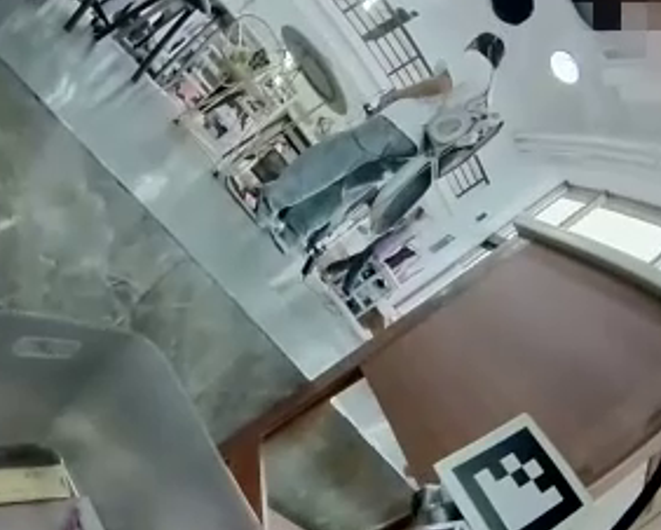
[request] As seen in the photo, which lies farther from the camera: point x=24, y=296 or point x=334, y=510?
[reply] Point x=334, y=510.
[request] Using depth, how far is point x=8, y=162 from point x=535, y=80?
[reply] About 7.591 m.
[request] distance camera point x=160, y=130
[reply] About 1.179 m.
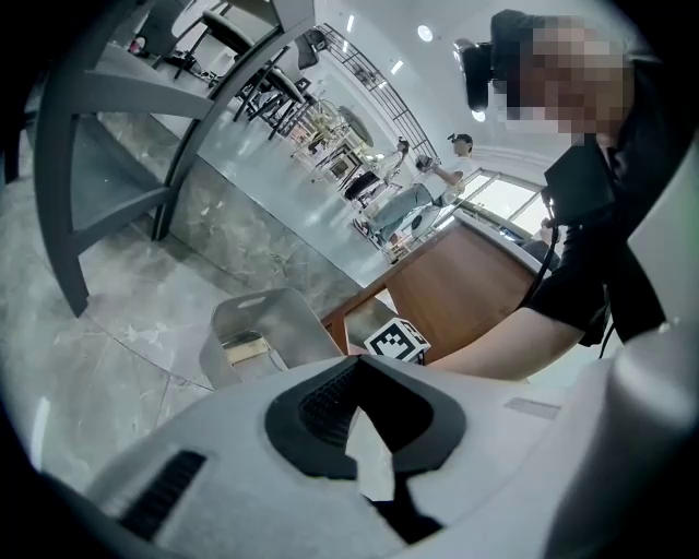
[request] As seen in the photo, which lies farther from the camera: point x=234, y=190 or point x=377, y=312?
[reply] Point x=377, y=312.
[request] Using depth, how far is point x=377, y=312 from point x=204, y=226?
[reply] About 0.788 m.
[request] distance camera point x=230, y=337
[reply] About 0.410 m.
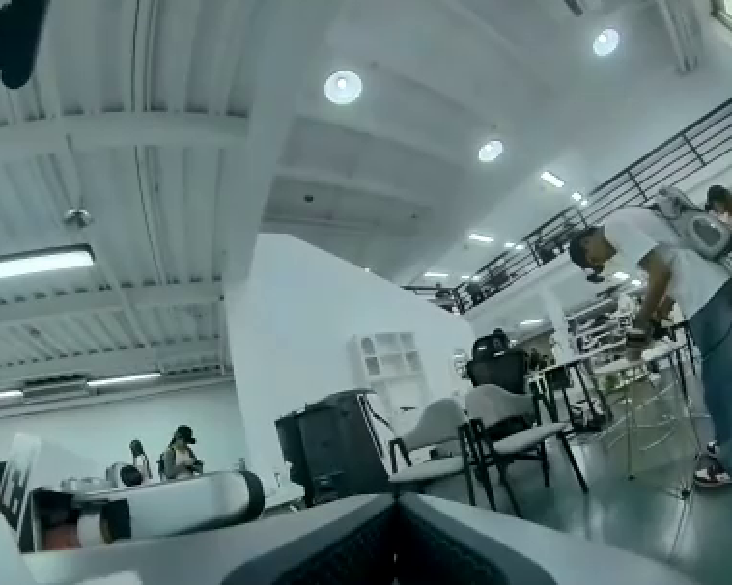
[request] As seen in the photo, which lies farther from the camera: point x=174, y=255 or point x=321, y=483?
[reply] Point x=174, y=255.
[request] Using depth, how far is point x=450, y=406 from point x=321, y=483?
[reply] About 1.247 m.
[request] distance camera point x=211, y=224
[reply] About 2.385 m.
